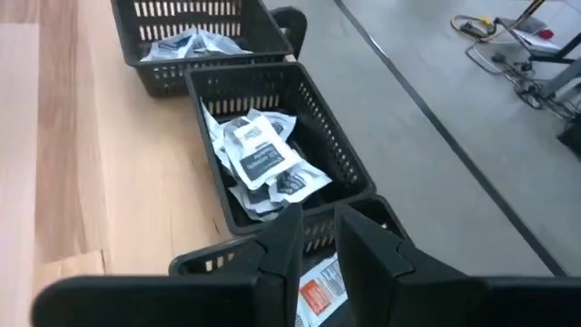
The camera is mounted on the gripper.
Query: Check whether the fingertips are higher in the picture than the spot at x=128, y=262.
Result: yes
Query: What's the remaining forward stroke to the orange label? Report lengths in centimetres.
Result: ~7.3 cm
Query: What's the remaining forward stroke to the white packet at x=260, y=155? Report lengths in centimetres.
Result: ~13.8 cm
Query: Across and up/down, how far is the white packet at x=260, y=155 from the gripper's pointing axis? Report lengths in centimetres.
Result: 3.6 cm left, 2.5 cm down
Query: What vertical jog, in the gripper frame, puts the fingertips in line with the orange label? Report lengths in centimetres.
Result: 11.0 cm down
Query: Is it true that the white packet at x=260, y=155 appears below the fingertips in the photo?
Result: no
